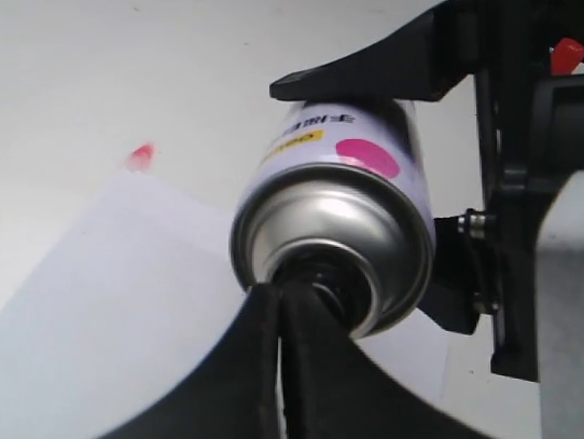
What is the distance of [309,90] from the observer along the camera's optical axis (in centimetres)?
17.2

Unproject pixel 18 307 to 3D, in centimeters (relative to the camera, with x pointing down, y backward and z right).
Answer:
(4.3, -25.6, -13.2)

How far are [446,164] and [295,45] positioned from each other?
156 millimetres

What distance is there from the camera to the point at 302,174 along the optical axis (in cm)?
13.6

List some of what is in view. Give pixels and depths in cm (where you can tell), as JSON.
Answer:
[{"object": "small black plastic nozzle", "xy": [335, 278]}, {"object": "paper", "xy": [94, 323], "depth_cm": 26.0}, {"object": "spray can", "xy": [353, 210], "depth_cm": 13.2}]

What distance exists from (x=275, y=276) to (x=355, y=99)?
2.68 inches

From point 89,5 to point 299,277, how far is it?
1.148ft

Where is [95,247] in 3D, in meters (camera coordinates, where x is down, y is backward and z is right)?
(0.015, -0.281, -0.105)

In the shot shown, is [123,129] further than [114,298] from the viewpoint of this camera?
Yes

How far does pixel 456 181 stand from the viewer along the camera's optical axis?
1.325ft

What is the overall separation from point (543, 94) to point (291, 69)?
11.41 inches

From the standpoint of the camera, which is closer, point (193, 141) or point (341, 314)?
point (341, 314)

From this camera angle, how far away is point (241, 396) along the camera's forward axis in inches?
2.82

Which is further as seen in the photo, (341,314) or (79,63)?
(79,63)

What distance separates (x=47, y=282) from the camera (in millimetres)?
266

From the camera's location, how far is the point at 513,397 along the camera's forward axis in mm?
314

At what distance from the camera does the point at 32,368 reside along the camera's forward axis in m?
0.243

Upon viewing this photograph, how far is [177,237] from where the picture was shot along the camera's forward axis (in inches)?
11.63
